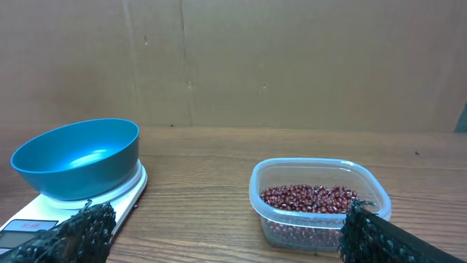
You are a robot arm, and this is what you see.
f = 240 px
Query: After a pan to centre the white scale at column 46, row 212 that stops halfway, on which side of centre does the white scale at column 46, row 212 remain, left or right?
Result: Left.
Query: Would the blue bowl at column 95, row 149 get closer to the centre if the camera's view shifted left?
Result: Yes.
